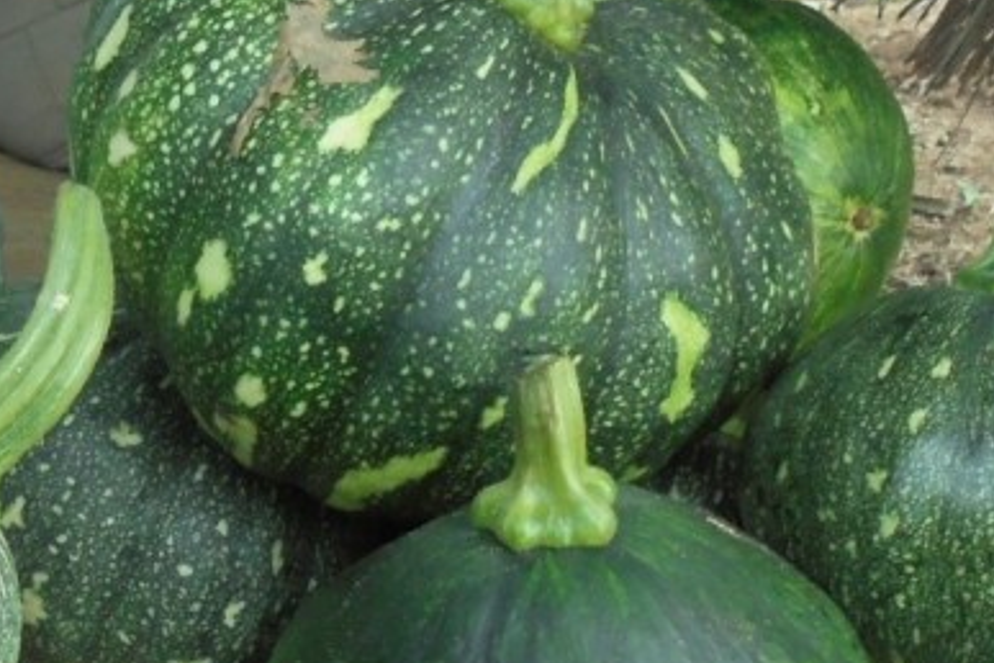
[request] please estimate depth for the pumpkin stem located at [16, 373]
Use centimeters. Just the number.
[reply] 94.2
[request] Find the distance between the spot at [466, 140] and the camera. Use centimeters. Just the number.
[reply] 95.8
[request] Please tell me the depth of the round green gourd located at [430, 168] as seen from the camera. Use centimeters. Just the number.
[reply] 95.7
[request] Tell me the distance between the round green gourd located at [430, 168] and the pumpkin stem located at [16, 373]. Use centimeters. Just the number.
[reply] 15.2
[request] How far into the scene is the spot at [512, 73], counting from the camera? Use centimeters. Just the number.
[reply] 97.1
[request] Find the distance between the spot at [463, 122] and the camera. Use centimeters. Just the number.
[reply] 95.9
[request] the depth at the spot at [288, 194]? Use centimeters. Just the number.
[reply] 96.1
